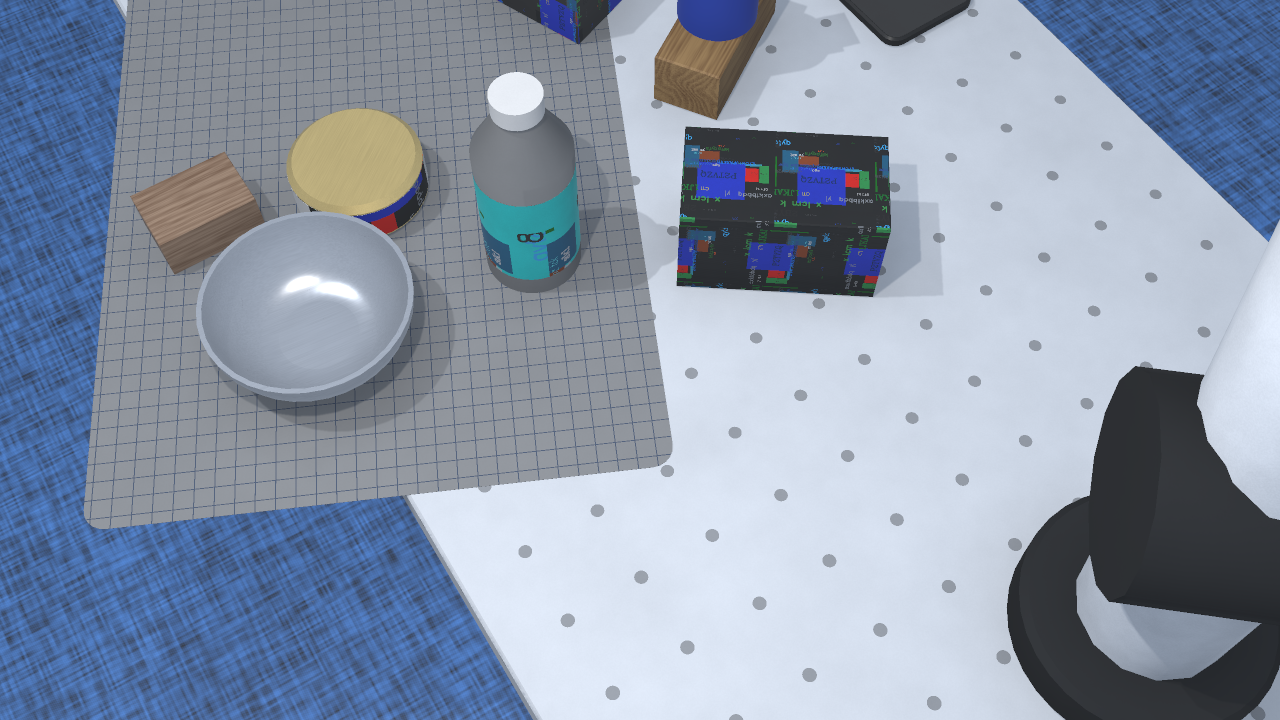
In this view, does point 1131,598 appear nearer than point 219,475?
Yes

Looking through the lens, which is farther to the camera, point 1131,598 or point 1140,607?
point 1140,607

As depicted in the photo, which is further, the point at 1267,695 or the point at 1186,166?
the point at 1186,166

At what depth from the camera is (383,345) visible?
0.81 m

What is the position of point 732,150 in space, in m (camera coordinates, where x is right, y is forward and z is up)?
(0.055, 0.804, 0.124)

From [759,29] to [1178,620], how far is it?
0.49 metres

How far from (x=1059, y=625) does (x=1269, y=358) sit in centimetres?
23.7

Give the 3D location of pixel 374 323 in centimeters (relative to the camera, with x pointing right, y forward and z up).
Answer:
(-16.1, 82.3, 2.2)

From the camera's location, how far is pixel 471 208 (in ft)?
2.86

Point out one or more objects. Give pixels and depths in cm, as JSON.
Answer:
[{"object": "block", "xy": [198, 211], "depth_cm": 83.1}, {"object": "bowl", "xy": [306, 306], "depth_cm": 82.9}]

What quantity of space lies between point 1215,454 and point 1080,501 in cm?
19.4

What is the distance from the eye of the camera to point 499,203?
0.76 m

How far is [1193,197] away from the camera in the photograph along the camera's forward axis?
877 millimetres

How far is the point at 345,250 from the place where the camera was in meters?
0.83

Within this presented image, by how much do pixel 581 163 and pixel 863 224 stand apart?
207 millimetres

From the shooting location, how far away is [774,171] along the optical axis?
796 mm

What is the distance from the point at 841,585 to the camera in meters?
0.74

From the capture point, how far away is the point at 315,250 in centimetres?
83.2
